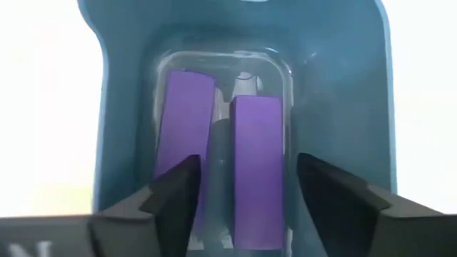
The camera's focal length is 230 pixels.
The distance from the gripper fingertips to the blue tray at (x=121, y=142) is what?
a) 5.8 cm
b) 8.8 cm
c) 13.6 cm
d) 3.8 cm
a
